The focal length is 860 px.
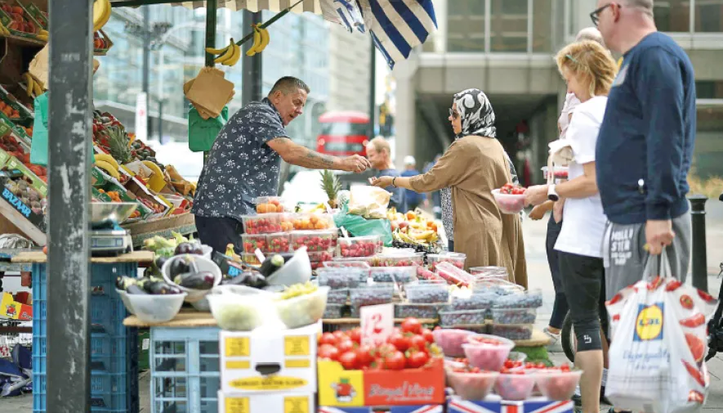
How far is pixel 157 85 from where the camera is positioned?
66.2 m

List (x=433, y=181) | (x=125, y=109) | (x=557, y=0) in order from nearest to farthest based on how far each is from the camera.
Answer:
(x=433, y=181) → (x=557, y=0) → (x=125, y=109)

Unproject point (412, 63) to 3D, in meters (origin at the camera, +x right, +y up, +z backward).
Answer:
(1.83, 5.16, -30.83)

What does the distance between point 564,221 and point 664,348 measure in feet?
3.63

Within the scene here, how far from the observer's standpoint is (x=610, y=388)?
3779mm

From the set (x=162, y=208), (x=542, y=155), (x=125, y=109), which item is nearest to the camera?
(x=162, y=208)

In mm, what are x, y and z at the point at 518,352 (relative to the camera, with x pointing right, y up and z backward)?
(791, -733, -4309)

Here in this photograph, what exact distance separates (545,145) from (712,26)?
1003cm

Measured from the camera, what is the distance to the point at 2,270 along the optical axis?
6.08m

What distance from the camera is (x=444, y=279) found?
16.9 ft

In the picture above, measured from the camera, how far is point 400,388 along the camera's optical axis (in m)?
3.61

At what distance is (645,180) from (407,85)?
95.6 feet

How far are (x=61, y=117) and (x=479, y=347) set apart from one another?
224 centimetres

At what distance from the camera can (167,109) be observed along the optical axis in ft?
212

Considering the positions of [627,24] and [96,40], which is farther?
[96,40]

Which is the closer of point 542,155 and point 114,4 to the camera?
point 114,4

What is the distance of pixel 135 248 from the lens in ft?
23.2

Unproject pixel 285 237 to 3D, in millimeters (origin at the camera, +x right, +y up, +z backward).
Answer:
(-487, -199, -5489)

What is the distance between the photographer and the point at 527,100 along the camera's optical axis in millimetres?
34718

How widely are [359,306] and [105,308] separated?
1504 millimetres

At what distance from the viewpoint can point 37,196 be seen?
6.26 m

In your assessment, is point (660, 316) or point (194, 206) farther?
point (194, 206)

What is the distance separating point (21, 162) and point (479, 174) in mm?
3487
